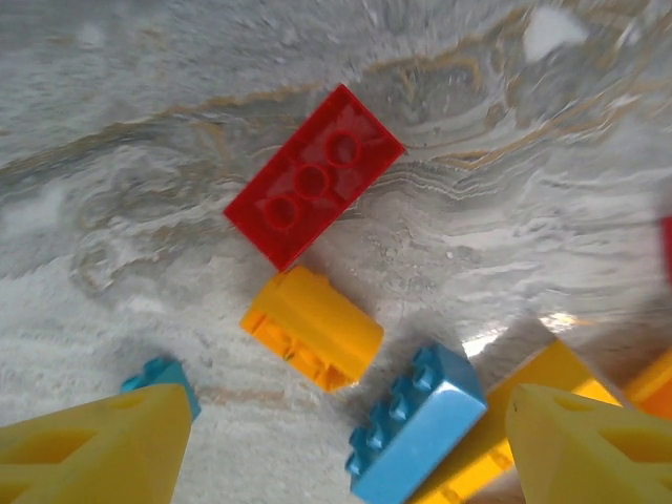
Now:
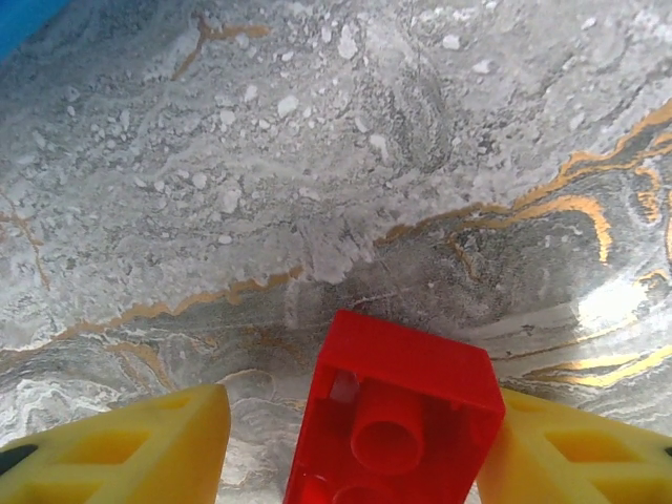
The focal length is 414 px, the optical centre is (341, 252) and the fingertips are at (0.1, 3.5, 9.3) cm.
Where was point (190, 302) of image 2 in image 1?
[250, 98]
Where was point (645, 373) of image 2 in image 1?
[492, 162]
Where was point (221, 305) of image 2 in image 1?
[269, 101]
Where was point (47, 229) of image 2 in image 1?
[172, 42]
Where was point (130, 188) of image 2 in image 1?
[232, 22]
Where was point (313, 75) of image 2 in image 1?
out of view
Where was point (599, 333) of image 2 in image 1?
[471, 135]
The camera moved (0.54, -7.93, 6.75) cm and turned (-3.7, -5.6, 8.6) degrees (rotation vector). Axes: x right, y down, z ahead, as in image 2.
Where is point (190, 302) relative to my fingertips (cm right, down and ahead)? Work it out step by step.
In image 1: (250, 98)
Lens distortion: small
With the camera's turn undone = (250, 98) rotated by (3.7, 5.6, -8.6) degrees = (266, 83)
Disparity in y = 83 - 302 = -219 px
Pixels from centre = 83 - 252 = -169 px
Depth = (focal length × move down - pixels from centre × move ahead) / disparity = (414 × (-7.93) - (-169) × 6.75) / (-219) = (-3283.02 - (-1140.75)) / (-219) = -2142.27 / (-219) = 9.8 cm
Right of the camera = (x - centre x) × depth / focal length = (190 - 341) × 9.8 / 414 = -3.6 cm
Down from the camera = (y - centre y) × depth / focal length = (302 - 252) × 9.8 / 414 = 1.2 cm
Offset = (right, down, depth) - fingertips = (-3.6, 1.2, 9.8) - (0.1, 3.5, 9.3) = (-3.7, -2.3, 0.5) cm
Between the fingers? no
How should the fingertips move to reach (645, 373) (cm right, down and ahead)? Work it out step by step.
In image 1: (492, 162)
Lens distortion: small
With the camera's turn undone = (492, 162) rotated by (3.7, 5.6, -8.6) degrees = (524, 103)
Disparity in y = 103 - 373 = -270 px
Pixels from centre = 103 - 252 = -149 px
Depth = (focal length × move down - pixels from centre × move ahead) / disparity = (414 × (-7.93) - (-149) × 6.75) / (-270) = (-3283.02 - (-1005.75)) / (-270) = -2277.27 / (-270) = 8.4 cm
Right of the camera = (x - centre x) × depth / focal length = (645 - 341) × 8.4 / 414 = 6.2 cm
Down from the camera = (y - centre y) × depth / focal length = (373 - 252) × 8.4 / 414 = 2.5 cm
Offset = (right, down, depth) - fingertips = (6.2, 2.5, 8.4) - (0.1, 3.5, 9.3) = (6.1, -1.0, -0.9) cm
Between the fingers? no
